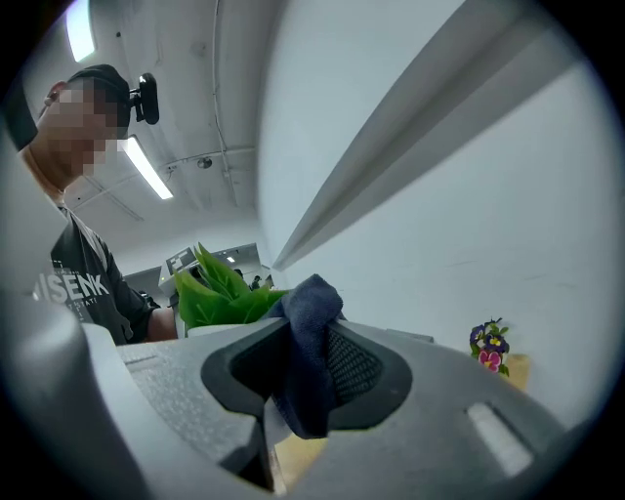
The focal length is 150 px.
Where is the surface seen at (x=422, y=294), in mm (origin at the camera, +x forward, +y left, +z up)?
(429, -386, -165)

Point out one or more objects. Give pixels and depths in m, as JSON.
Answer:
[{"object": "dark blue cloth", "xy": [312, 298], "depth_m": 0.099}]

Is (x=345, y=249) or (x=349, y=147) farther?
(x=345, y=249)

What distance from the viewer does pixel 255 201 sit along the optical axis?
2.91 meters

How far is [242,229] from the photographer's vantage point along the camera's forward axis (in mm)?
3070

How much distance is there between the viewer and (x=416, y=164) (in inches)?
13.58

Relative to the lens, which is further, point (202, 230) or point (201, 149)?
point (202, 230)

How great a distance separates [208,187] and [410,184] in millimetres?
3120

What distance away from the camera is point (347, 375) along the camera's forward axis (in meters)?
0.07

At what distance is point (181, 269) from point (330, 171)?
50.4cm

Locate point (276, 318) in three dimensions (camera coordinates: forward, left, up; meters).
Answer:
(0.098, 0.025, -0.052)

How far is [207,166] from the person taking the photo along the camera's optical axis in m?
1.60

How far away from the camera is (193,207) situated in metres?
2.65

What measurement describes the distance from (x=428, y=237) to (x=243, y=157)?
2.49 meters

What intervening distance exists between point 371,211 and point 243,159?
2.27 metres

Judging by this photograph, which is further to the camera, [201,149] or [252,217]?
[252,217]

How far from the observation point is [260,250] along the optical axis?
313.3cm

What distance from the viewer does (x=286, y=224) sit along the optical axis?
3.810ft
